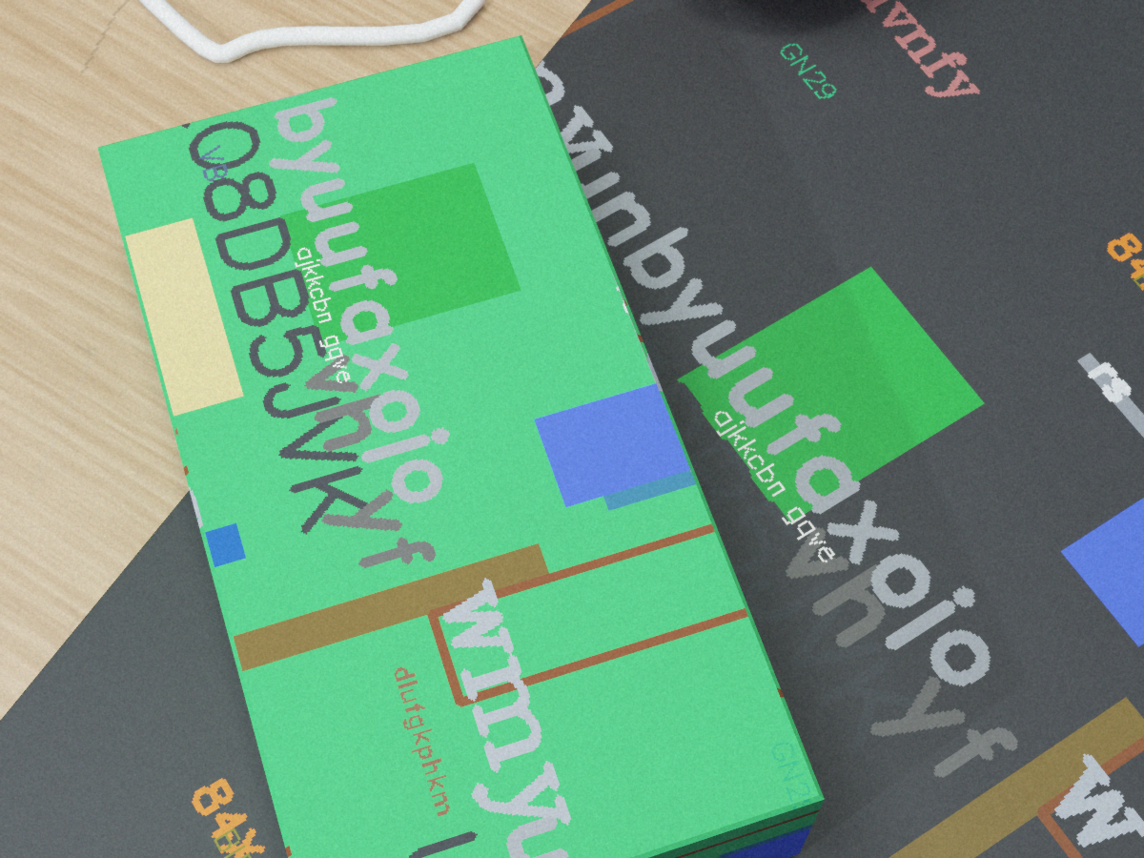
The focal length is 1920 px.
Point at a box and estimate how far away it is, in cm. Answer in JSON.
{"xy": [447, 484], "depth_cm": 35.4}
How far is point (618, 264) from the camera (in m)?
0.422
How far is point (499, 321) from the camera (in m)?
0.369
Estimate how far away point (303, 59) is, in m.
0.446
